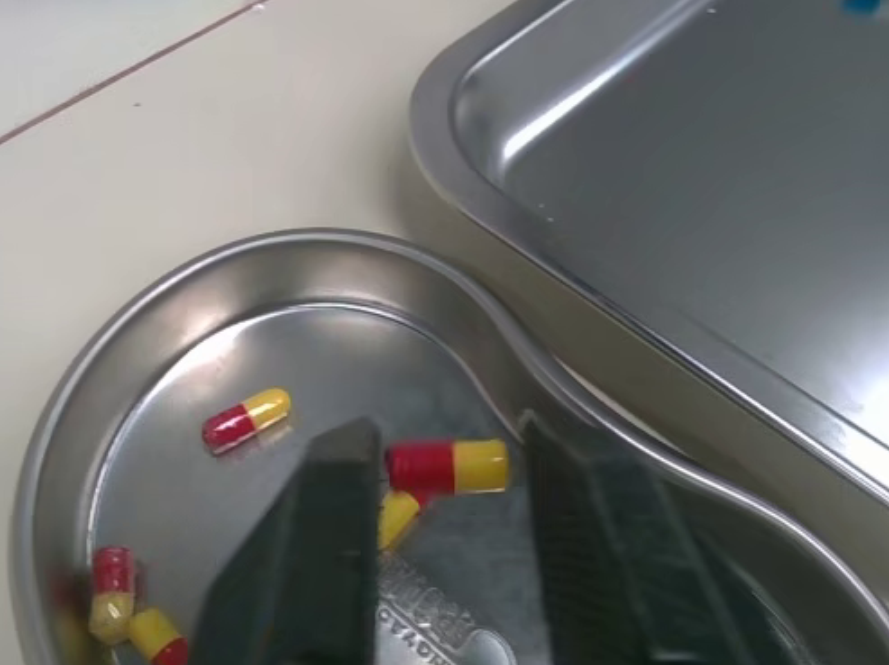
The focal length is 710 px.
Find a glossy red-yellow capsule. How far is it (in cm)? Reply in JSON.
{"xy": [228, 429], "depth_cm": 15.4}
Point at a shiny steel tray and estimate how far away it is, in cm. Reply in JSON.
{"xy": [356, 321], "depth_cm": 17.1}
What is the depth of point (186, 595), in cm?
14.3
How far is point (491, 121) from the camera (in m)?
0.200
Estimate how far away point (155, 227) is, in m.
0.189
